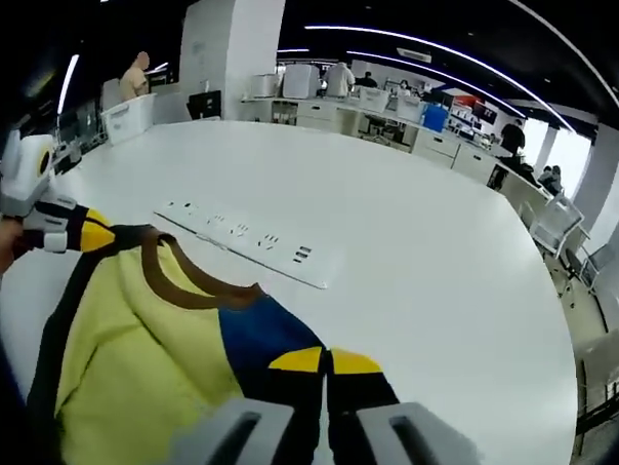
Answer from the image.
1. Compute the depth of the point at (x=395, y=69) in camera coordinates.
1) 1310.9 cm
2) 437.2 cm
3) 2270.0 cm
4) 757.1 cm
2) 437.2 cm
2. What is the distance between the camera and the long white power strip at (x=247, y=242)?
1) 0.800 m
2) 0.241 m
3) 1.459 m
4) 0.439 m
2) 0.241 m
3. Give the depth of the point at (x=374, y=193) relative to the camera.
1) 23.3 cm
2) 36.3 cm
2) 36.3 cm
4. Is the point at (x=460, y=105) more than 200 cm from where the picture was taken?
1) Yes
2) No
1) Yes
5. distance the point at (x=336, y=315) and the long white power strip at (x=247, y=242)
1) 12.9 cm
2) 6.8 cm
1) 12.9 cm
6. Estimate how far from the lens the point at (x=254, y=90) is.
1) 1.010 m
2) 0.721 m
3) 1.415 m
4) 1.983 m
4) 1.983 m
